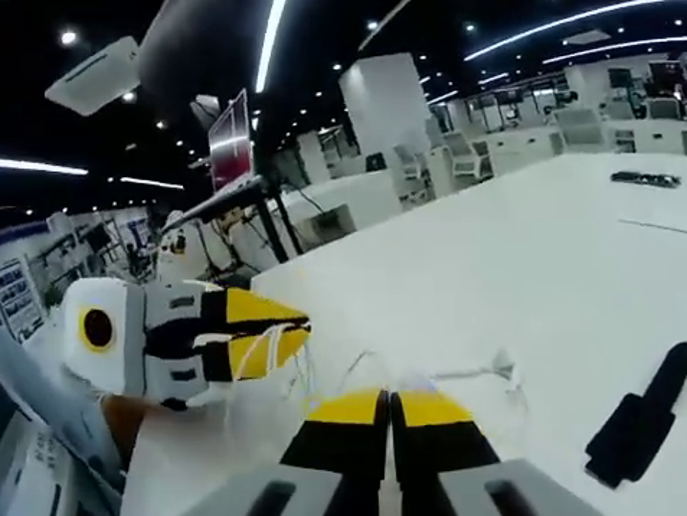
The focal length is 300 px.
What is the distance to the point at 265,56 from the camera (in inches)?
124.47

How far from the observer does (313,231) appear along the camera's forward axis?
98.60 inches

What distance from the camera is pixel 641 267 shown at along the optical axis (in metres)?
0.171

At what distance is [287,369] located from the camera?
10.25 inches

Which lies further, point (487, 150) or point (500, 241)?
point (487, 150)

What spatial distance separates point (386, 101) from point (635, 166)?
4.519 m

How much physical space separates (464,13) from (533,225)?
470.6cm

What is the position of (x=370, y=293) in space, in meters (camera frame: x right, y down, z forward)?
(0.031, 0.041, 0.346)

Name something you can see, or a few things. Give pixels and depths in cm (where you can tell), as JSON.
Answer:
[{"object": "desktop", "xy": [562, 248], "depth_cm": 26.4}, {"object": "stand", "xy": [231, 137], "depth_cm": 79.4}, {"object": "cable", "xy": [483, 374]}, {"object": "black Velcro strap", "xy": [638, 423]}]

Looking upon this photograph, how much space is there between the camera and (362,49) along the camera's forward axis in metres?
4.017

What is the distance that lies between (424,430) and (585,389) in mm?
116

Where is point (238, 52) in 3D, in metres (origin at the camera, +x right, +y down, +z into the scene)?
(-1.460, -2.602, 3.080)

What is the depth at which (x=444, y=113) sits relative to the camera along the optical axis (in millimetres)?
5010

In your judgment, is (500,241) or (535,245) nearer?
(535,245)

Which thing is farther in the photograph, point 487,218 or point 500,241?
point 487,218

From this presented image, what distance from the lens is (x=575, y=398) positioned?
0.116m

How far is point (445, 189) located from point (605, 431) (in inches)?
149.72

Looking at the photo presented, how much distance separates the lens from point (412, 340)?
0.763ft
